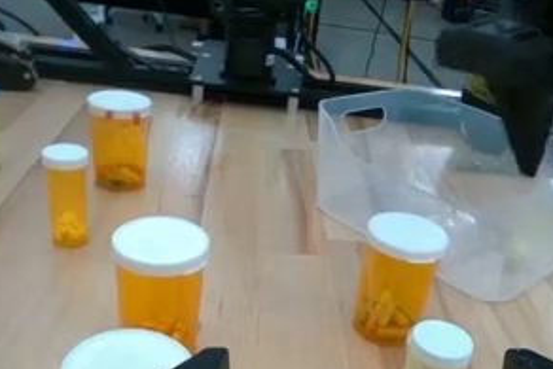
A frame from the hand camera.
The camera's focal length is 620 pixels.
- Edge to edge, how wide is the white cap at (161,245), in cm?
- 4.5 cm
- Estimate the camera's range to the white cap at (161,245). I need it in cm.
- 29.5 cm
